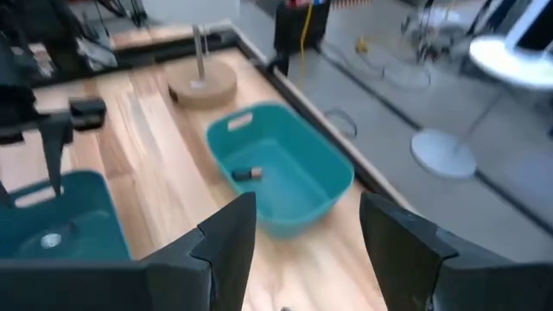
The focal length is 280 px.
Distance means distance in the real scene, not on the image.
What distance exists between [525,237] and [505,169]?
50.9cm

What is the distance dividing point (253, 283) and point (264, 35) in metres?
2.66

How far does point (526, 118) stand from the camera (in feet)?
7.31

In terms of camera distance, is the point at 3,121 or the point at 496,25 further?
the point at 496,25

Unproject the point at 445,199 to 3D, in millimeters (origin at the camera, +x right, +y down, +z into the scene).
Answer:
(953, 246, 1597)

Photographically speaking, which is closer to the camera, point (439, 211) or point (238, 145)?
point (238, 145)

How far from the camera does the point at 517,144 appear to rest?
78.83 inches

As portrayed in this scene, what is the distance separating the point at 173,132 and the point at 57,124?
8.70 inches

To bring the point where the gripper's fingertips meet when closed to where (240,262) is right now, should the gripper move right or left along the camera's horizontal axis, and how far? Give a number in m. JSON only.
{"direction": "left", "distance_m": 0.022}

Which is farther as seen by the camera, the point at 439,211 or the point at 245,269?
the point at 439,211

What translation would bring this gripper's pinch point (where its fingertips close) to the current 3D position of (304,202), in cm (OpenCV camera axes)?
(2.9, 5.2, 33.0)

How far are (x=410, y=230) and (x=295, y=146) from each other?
1.334 feet

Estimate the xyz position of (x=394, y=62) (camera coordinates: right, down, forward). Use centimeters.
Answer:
(108.7, -89.3, 263.5)

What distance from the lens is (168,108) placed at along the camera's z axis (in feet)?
1.83

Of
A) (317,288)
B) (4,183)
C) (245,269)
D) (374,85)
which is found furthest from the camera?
(374,85)

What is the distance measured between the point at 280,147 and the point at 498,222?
162.9cm

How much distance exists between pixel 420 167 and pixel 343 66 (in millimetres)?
1189

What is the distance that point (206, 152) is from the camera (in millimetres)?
491

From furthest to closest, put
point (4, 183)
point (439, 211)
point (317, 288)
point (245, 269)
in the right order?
point (439, 211) → point (4, 183) → point (317, 288) → point (245, 269)

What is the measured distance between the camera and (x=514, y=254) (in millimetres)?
1408

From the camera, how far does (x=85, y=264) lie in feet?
0.12

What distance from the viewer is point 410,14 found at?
3.42m

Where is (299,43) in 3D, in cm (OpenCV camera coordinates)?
(17.2, -97.2, 239.4)

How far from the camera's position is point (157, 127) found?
0.52 meters

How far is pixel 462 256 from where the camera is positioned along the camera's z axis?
60 millimetres

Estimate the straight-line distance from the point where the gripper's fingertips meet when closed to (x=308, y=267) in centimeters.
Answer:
29.9

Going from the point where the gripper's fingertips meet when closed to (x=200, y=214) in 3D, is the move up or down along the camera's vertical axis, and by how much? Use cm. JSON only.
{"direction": "down", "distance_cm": 6.6}
